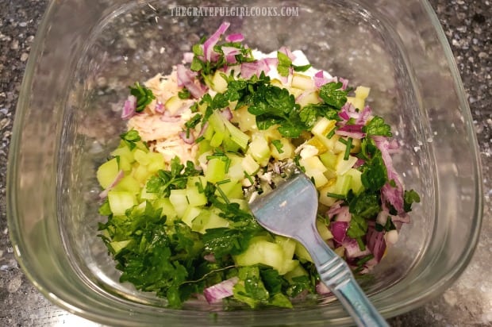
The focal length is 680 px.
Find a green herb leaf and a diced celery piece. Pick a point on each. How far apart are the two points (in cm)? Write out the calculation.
Green herb leaf: pixel (141, 96), depth ≈ 33.0 cm
Diced celery piece: pixel (209, 221), depth ≈ 28.5 cm
Gap in the image plane ≈ 6.7 cm
Depth gap = 33.0 − 28.5 = 4.5 cm
Distance = √(gap in the image plane² + depth gap²) = √(6.7² + 4.5²) = 8.1 cm
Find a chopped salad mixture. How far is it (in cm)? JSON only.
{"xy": [237, 163], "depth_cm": 30.0}
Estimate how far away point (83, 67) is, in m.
0.326
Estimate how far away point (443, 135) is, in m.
0.298
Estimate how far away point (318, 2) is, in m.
0.343
